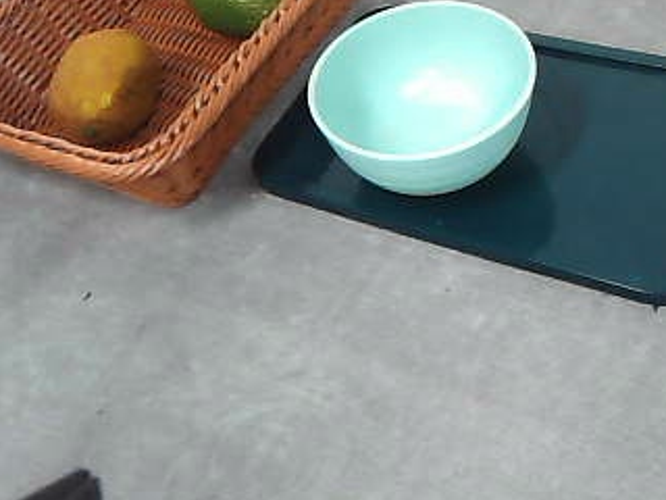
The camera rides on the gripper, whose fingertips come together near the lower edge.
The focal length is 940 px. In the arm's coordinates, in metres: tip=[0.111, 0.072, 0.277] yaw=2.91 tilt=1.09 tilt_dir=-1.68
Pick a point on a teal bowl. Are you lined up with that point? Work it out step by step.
Teal bowl: pixel (423, 92)
Spot straight below the gripper: below the image
Gap right in the image ~ -0.063 m
Gap up in the image ~ 0.366 m
Image right, in the arm's axes = (cos(yaw), sin(yaw)) = (cos(2.91), sin(2.91)) = (-0.973, 0.230)
Image up, in the arm's axes = (-sin(yaw), cos(yaw)) = (-0.230, -0.973)
Move = gap right * image right + gap up * image up = -0.063 * (-0.973, 0.230) + 0.366 * (-0.230, -0.973) = (-0.023, -0.371) m
New position = tip + move = (0.111, 0.072) + (-0.023, -0.371) = (0.088, -0.299) m
Length of the move = sqrt((-0.023)**2 + (-0.371)**2) = 0.372 m
Lined up (within 0.02 m)? 0.372 >= 0.02, so no
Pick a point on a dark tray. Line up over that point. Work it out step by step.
Dark tray: pixel (637, 173)
Spot straight below the gripper: below the image
Gap right in the image ~ 0.049 m
Gap up in the image ~ 0.303 m
Image right, in the arm's axes = (cos(yaw), sin(yaw)) = (cos(2.91), sin(2.91)) = (-0.973, 0.230)
Image up, in the arm's axes = (-sin(yaw), cos(yaw)) = (-0.230, -0.973)
Move = gap right * image right + gap up * image up = 0.049 * (-0.973, 0.230) + 0.303 * (-0.230, -0.973) = (-0.117, -0.284) m
New position = tip + move = (0.111, 0.072) + (-0.117, -0.284) = (-0.006, -0.212) m
Length of the move = sqrt((-0.117)**2 + (-0.284)**2) = 0.307 m
Lined up already (within 0.02 m)? 0.307 >= 0.02, so no
